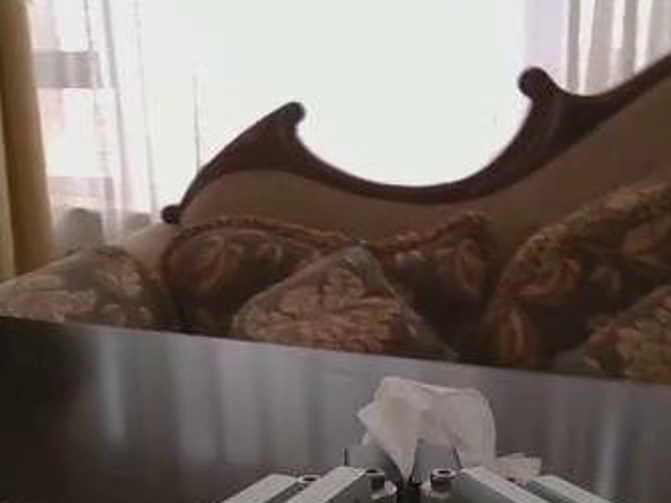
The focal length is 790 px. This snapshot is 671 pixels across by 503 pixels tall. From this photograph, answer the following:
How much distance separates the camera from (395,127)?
7.702 feet

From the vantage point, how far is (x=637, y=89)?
1.590m

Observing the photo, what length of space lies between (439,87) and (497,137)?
0.738 feet

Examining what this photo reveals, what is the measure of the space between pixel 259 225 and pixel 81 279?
37.9 centimetres

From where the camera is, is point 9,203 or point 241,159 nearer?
point 241,159

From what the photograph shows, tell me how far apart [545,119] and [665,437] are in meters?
1.326

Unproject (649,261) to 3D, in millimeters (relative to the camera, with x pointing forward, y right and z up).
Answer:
(1374, 560, -18)

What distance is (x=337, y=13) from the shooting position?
232.0 cm

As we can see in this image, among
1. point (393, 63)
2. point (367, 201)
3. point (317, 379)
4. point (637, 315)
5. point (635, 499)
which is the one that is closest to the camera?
point (635, 499)

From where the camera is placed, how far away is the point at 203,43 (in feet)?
8.094

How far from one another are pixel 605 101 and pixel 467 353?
606 mm

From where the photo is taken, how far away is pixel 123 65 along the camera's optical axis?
2570 mm

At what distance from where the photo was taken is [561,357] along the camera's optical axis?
4.309ft

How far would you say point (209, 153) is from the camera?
2.504 metres

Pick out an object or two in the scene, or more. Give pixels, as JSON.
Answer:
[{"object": "white paper wad", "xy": [423, 419]}]

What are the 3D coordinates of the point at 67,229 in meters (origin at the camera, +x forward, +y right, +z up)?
(2.805, -0.948, 0.077)

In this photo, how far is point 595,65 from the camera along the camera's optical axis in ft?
7.090

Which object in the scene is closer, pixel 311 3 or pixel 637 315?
pixel 637 315
